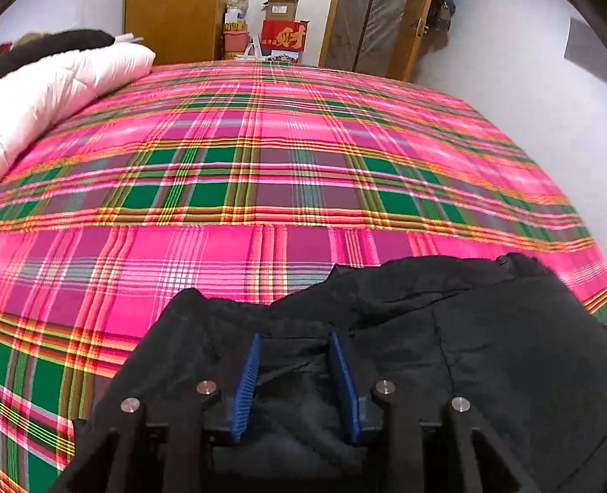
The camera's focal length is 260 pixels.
how far the surface at (266, 115) from the wide bed at (295, 151)
Answer: 5.3 inches
The wide bed at (295, 151) vs the surface at (144, 451), which is nearer the lens?
Answer: That's the surface at (144, 451).
Which is the more distant of the surface at (387, 389) and the surface at (161, 189)?
Answer: Farther: the surface at (161, 189)
Order the surface at (272, 349) and the surface at (266, 115) by distance to the camera: which is closest?
Answer: The surface at (272, 349) is in front.
How far does the surface at (162, 229) lie from the point of view of this shot?
Answer: Depth: 7.7 inches.
Any idea how far the surface at (144, 451) is from the surface at (162, 229)?
Answer: Around 7.3 inches.
I want to know how far the surface at (387, 389) is from the surface at (227, 431).
Answer: Straight line: 2.0 inches.
What's the camera depth reading for the surface at (227, 431)?
Answer: Around 2.2 inches.
